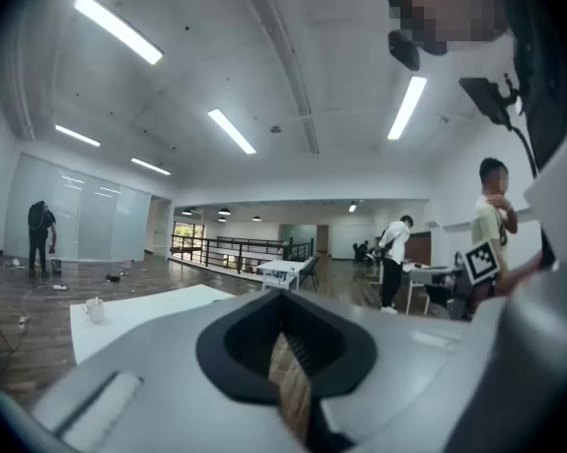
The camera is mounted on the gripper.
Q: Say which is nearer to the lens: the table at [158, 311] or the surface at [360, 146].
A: The table at [158, 311]
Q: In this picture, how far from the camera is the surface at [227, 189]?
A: 4.10 metres
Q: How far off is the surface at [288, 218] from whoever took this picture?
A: 5.31 metres
